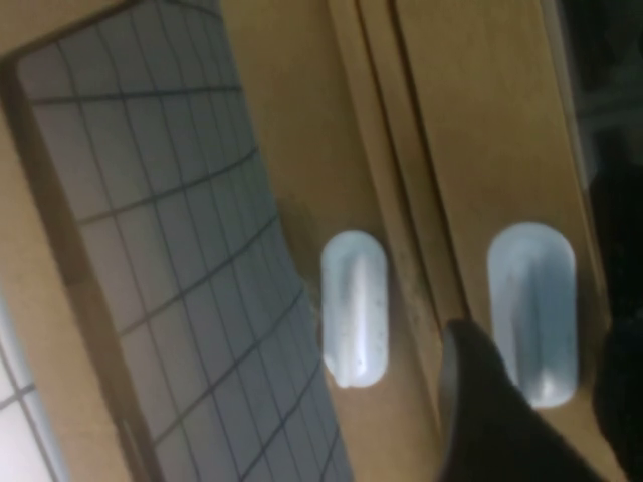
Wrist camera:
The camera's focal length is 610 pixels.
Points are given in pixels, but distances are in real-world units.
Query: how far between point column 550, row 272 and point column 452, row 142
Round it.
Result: Around 0.03 meters.
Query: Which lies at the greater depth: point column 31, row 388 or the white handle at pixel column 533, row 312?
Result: The farther one is point column 31, row 388.
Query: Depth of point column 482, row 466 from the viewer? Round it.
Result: Close to 0.07 meters.
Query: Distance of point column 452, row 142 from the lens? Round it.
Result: It's roughly 0.12 meters from the lens.
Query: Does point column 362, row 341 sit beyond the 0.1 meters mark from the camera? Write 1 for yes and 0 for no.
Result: 1
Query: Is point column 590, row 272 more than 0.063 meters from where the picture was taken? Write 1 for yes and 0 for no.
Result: 1
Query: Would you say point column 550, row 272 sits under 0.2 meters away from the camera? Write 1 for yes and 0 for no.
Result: 1
